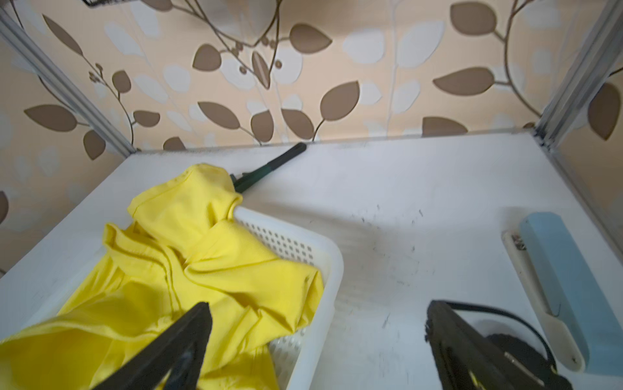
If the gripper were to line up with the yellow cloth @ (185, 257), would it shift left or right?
Hmm, left.
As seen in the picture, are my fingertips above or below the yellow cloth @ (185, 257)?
The fingertips appear below the yellow cloth @ (185, 257) in the picture.
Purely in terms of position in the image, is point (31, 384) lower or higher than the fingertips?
Point (31, 384) is lower in the image.
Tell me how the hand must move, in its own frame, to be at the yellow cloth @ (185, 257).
Move the gripper 18.8 cm left, 13.5 cm down and 17.9 cm forward.
